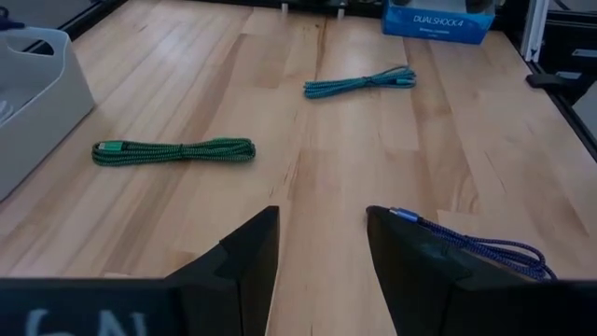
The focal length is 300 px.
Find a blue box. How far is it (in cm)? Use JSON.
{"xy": [446, 20], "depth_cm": 51.4}
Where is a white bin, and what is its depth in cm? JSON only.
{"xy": [47, 96], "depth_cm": 30.2}
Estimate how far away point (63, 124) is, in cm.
32.9
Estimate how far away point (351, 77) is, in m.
0.445
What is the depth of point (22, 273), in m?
0.237
